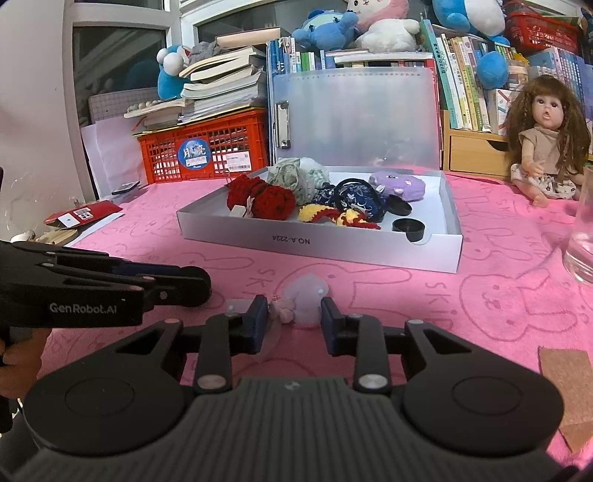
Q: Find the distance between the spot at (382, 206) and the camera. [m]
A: That's 0.294 m.
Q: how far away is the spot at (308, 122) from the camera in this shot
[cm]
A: Roughly 51.6 cm from the viewpoint.
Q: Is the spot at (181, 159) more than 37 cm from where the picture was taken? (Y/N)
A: Y
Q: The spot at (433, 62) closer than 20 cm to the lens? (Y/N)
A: N
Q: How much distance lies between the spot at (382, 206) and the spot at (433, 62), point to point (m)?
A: It comes to 0.358 m.
